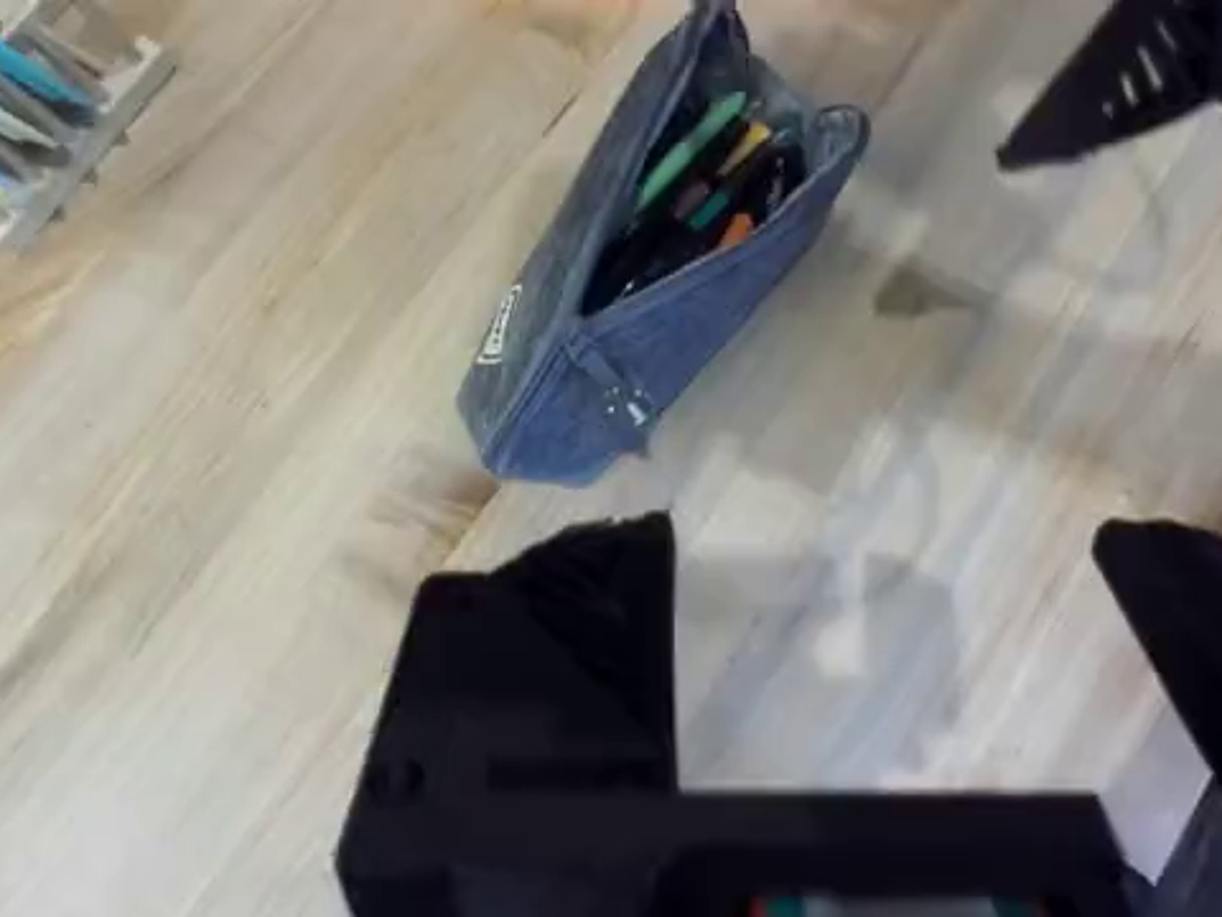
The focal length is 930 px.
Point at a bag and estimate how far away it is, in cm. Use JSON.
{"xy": [574, 380], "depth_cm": 37.8}
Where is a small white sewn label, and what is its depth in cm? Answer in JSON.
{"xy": [490, 357], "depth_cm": 41.3}
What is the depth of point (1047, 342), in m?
0.475
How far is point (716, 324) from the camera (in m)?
0.421
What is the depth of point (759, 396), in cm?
46.3
